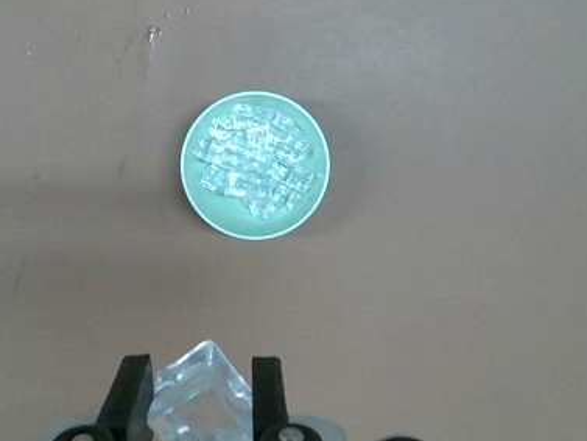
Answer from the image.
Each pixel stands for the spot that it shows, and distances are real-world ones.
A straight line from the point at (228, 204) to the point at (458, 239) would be 23.2 cm long.
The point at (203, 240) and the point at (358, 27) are 25.9 cm apart.
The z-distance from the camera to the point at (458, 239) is 61.9 cm.
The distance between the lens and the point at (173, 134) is 58.2 cm.
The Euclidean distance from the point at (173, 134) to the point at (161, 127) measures 1.4 cm.
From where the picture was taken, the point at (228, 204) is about 57.6 cm away.
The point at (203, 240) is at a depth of 60.5 cm.
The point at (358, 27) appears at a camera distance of 57.3 cm.
